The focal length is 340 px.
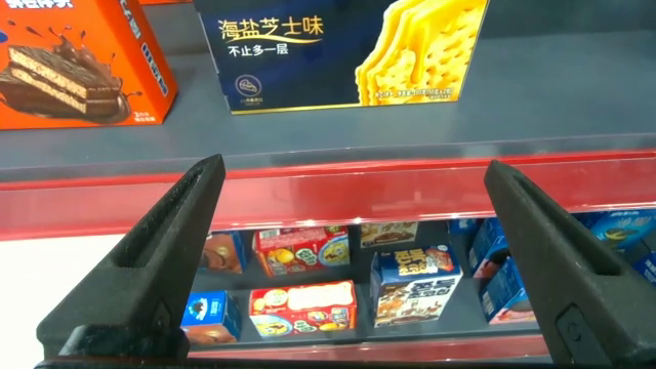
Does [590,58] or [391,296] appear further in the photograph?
[391,296]

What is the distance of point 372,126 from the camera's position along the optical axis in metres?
0.271

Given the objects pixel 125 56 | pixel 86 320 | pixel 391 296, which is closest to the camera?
pixel 86 320

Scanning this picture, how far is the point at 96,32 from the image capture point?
8.89 inches

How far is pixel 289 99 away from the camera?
284 millimetres

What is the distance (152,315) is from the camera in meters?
0.074

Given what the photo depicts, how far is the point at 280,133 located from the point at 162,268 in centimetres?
20.6

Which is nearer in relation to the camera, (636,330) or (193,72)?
(636,330)

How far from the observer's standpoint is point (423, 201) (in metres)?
0.243

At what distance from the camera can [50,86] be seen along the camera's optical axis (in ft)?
0.839

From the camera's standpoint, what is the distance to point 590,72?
31.5 cm

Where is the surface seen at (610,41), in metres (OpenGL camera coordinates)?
(0.297, 0.156, -0.348)

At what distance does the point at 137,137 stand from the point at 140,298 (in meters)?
0.244

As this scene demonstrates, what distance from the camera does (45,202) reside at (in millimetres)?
244

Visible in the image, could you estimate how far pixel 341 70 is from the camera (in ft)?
0.869

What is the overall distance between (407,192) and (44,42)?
0.273 metres

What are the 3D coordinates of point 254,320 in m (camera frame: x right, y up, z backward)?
(-0.112, -0.202, -0.522)

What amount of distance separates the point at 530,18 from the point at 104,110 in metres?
0.420

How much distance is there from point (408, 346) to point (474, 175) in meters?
0.416

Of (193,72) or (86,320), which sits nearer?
(86,320)

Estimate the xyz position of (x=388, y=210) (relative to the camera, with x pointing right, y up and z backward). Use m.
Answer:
(0.045, -0.015, -0.244)

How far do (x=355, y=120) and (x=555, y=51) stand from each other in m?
0.231

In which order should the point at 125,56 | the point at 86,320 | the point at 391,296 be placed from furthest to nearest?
the point at 391,296, the point at 125,56, the point at 86,320
